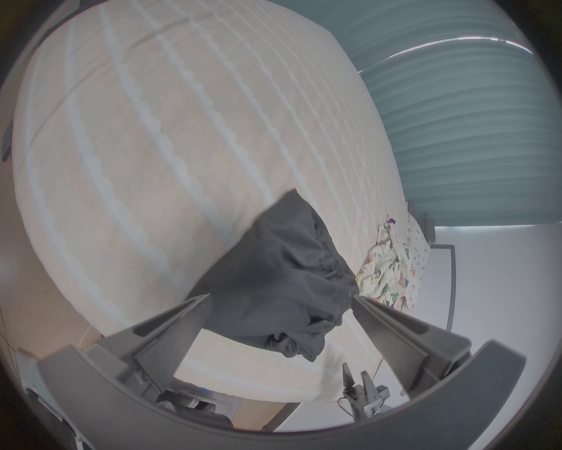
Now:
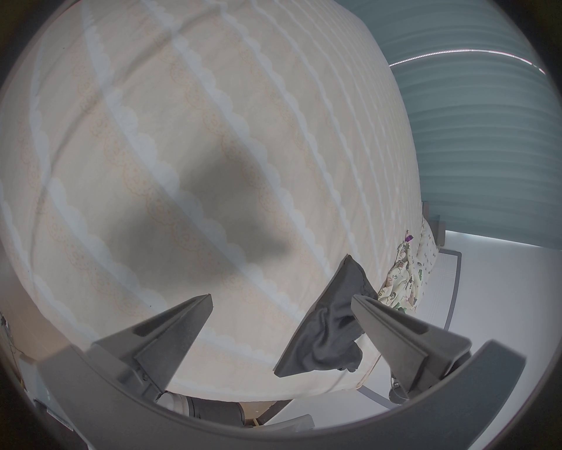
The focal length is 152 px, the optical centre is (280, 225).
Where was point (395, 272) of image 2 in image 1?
[377, 250]
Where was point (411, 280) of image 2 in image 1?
[398, 260]
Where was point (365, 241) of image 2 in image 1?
[322, 192]
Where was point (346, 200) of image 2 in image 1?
[287, 140]
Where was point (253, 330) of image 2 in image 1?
[170, 234]
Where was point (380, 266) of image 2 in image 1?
[355, 237]
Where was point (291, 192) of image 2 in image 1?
[221, 115]
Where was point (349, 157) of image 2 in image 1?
[289, 109]
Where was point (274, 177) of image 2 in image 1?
[207, 103]
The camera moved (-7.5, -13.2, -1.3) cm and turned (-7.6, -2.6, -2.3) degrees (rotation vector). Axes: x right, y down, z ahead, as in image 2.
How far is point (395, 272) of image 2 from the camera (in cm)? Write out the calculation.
Same point in image 1: (377, 250)
Lens distortion: too large to triangulate
Depth: about 45.4 cm
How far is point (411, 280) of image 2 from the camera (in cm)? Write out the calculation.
Same point in image 1: (398, 260)
Lens distortion: too large to triangulate
Depth: about 44.6 cm
